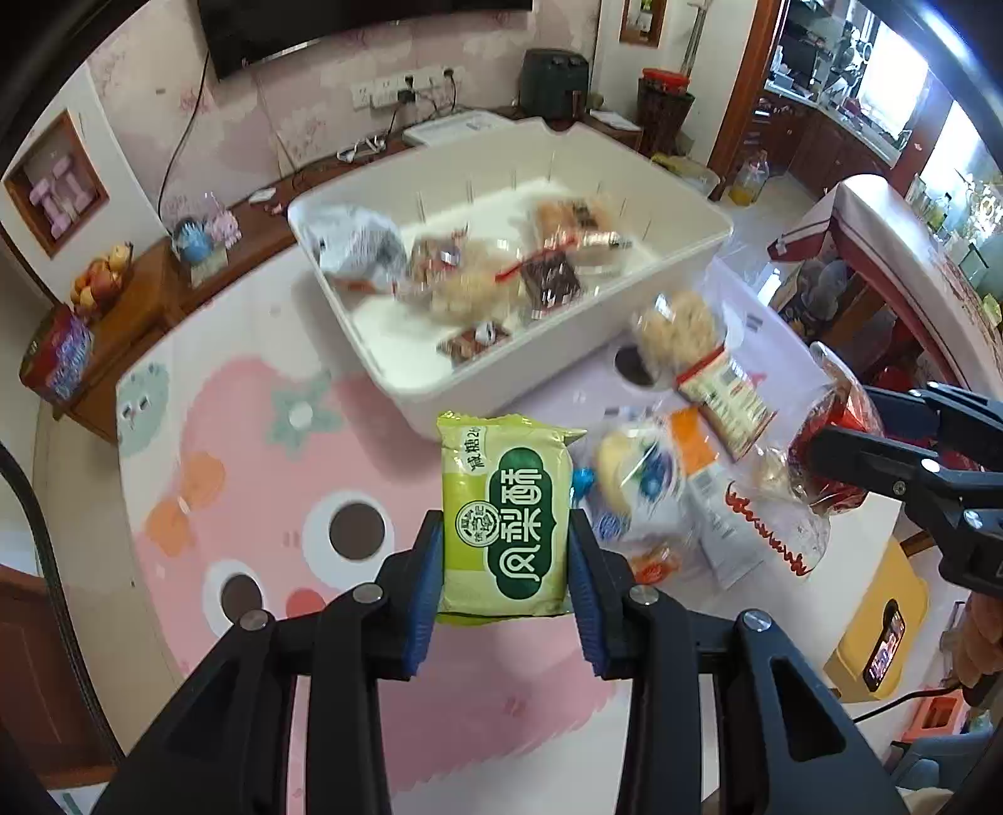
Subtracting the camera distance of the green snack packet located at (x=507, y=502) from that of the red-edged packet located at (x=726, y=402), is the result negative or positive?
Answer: positive
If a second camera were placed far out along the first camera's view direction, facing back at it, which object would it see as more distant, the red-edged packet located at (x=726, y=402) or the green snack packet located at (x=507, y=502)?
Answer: the green snack packet
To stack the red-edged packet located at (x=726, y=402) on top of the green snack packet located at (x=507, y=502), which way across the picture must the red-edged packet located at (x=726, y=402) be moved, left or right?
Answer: left
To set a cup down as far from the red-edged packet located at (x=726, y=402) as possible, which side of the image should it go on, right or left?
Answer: left
